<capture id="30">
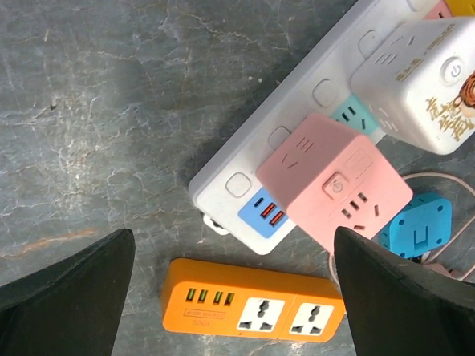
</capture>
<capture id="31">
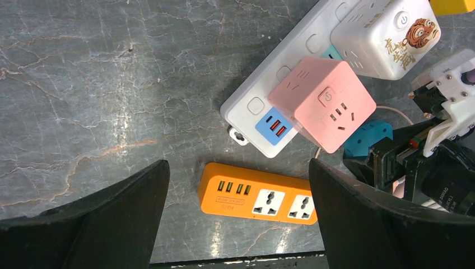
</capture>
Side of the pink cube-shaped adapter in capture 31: right.
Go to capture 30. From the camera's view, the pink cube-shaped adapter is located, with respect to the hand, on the right.
